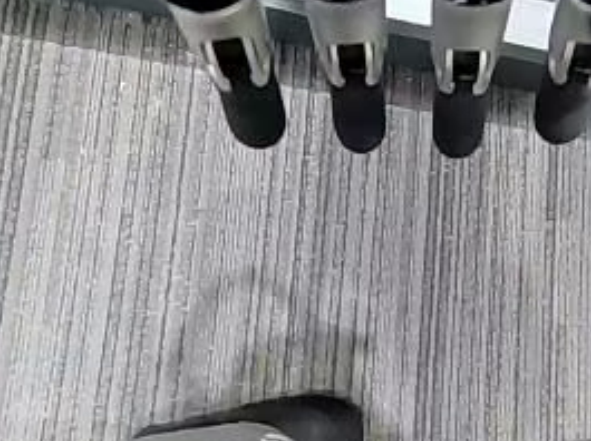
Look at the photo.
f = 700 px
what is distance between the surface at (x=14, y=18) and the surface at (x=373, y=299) 37.0cm
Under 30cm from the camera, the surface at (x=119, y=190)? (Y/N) N
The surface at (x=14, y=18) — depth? 65.0cm
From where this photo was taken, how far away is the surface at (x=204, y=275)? 61.3cm
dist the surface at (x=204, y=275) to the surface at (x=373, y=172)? 17.5cm
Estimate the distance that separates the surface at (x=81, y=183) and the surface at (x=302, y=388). 24.5cm
